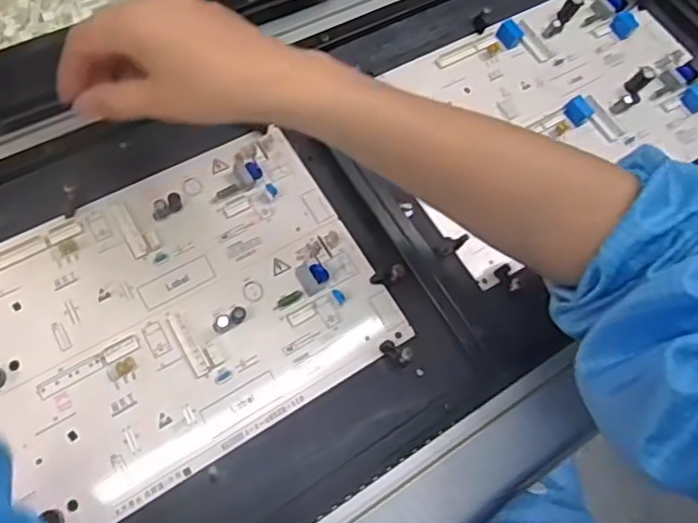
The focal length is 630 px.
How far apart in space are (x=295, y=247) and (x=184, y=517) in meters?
0.167

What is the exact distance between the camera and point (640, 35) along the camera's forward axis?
0.547 meters

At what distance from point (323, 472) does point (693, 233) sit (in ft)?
0.737

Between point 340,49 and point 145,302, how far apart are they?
0.796ft

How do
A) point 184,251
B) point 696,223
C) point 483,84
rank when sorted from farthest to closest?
point 483,84 → point 184,251 → point 696,223

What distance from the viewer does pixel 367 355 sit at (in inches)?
15.55

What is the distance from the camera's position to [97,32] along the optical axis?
285 millimetres

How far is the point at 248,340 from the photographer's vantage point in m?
0.380

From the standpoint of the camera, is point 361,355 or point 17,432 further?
point 361,355

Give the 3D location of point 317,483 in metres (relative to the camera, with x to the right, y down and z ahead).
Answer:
(-0.020, 0.121, 0.366)

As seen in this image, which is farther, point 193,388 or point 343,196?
point 343,196

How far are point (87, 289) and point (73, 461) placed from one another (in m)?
0.095

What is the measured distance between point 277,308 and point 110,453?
12.3 centimetres

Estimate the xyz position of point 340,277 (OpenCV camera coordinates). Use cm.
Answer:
(-0.7, 0.9, 40.6)

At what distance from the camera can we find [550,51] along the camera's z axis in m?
0.509

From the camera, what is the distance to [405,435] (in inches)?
15.29

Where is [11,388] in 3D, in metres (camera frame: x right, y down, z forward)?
(-0.189, 0.070, 0.342)

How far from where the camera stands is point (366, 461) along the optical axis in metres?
0.378

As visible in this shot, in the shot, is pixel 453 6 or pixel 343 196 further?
pixel 453 6

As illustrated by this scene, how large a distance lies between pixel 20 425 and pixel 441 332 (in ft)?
0.817

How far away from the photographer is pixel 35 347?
0.352m

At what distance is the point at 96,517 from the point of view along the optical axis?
0.332 meters

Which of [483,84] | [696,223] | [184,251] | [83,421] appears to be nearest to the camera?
[696,223]
